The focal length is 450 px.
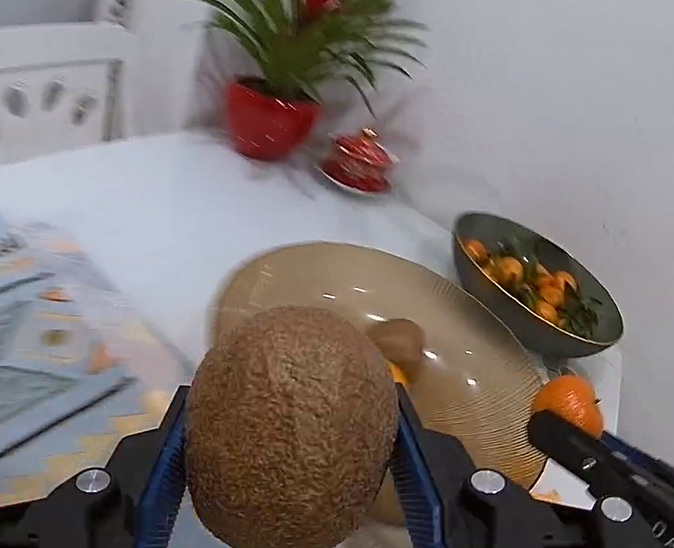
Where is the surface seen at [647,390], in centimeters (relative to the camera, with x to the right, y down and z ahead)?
(52.8, 18.9, 61.7)

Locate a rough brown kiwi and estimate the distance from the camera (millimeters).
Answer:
(290, 437), 78 millimeters

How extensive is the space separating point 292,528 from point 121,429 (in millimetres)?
223

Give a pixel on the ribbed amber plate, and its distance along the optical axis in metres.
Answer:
[471,393], 0.385 metres

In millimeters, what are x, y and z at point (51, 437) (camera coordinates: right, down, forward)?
(-174, 101, 227)

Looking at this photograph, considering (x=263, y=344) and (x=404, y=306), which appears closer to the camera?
(x=263, y=344)

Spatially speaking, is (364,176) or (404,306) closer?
(404,306)

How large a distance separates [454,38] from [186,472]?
70.8 centimetres

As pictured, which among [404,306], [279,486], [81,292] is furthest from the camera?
[404,306]

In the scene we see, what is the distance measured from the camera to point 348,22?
0.612 meters

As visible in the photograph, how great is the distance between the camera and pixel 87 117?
24.66 inches

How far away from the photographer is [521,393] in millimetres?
355

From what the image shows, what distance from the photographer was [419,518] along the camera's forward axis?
79 mm

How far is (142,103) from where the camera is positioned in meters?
0.755

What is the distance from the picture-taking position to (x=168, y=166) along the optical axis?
596 mm

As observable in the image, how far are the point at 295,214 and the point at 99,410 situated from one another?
15.43 inches

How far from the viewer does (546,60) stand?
0.565m

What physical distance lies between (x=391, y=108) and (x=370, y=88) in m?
0.052

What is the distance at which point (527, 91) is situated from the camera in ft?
1.958
